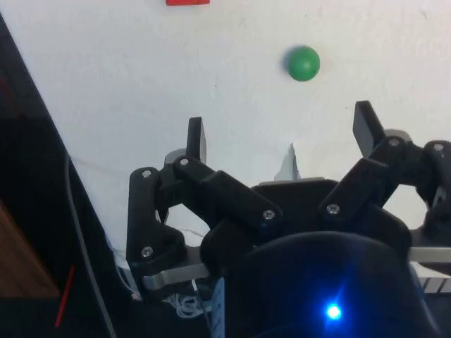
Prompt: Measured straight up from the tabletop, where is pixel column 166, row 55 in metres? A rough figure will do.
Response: ~0.00 metres.

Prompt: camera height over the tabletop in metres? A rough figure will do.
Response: ~0.52 metres.

